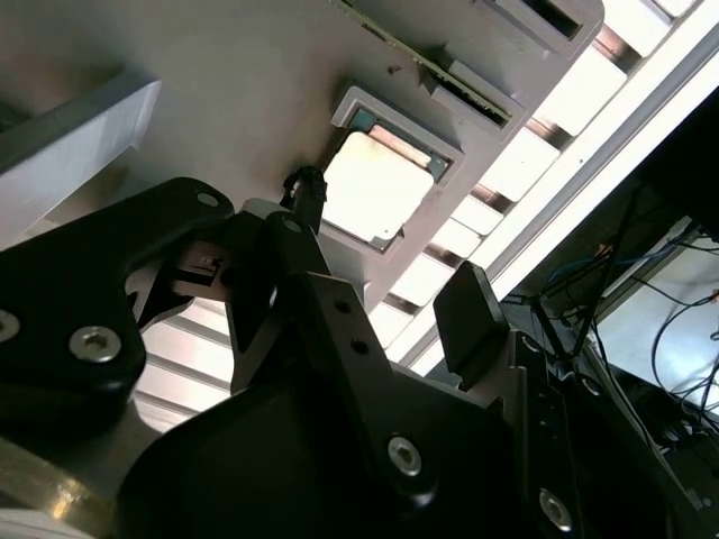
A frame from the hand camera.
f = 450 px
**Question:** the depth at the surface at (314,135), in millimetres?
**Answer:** I'd estimate 196 millimetres.

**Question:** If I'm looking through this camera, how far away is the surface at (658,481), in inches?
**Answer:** It's roughly 3.6 inches from the lens.

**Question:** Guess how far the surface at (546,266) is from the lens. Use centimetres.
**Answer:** I'd estimate 127.7 centimetres.

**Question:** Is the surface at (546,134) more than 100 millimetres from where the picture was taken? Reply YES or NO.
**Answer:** YES.

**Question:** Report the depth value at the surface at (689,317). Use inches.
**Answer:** Estimated at 48.1 inches.

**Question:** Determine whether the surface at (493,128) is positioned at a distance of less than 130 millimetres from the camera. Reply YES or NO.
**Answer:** NO.

